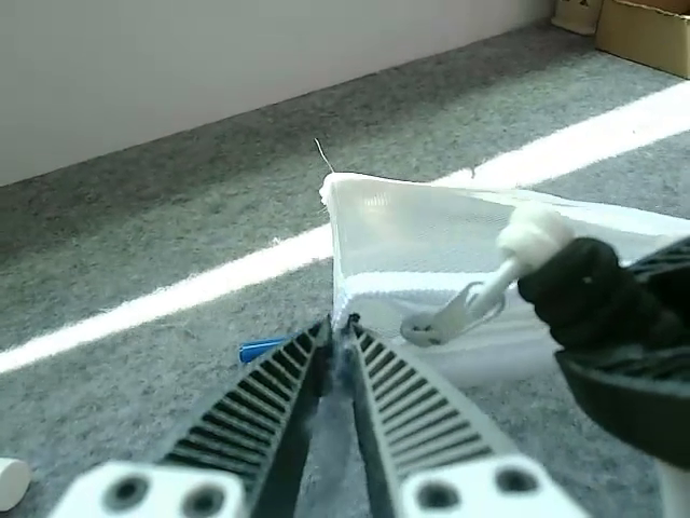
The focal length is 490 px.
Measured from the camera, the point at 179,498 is 70 mm away.
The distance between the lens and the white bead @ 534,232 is 83 mm.
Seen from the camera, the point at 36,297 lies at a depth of 299 mm.
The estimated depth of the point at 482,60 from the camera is 503 mm.
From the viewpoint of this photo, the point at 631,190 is 324 mm away.
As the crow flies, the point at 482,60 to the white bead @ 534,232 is 477 mm.
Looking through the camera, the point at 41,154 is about 405 mm away.
